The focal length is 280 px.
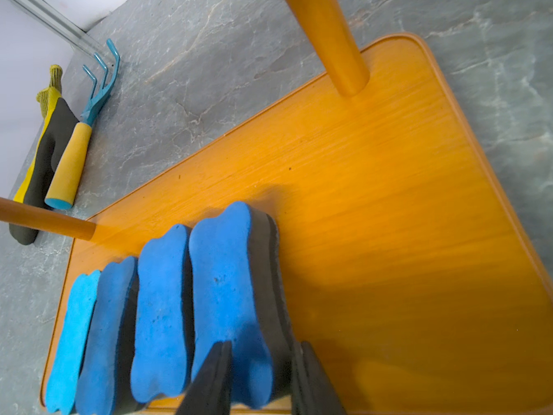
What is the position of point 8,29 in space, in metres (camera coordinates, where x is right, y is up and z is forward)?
(-0.516, 0.319, 0.490)

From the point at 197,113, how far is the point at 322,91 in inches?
4.33

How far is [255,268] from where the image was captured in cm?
10.5

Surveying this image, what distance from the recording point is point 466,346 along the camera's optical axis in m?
0.088

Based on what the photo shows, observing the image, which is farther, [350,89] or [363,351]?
[350,89]

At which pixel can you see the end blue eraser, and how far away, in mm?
[229, 287], 103 mm

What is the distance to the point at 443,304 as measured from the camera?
93mm

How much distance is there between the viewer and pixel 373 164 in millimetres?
120

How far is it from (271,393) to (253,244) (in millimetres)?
47

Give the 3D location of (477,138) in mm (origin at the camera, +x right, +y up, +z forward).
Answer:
(72, 23, 106)

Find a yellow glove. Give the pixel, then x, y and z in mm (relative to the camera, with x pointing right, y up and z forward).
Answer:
(41, 163), at (-289, 51, 318)

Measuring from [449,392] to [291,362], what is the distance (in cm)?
4.6

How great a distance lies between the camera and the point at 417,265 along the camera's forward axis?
0.100 m

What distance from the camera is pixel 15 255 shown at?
0.358 m

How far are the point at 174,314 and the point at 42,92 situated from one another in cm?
45.7

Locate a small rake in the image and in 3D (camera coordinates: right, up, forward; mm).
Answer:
(84,125), at (-235, 94, 320)

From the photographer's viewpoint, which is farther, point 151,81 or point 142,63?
point 142,63

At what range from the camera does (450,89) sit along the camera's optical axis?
0.374 feet

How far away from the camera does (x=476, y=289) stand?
3.56 inches

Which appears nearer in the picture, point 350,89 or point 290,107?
point 350,89
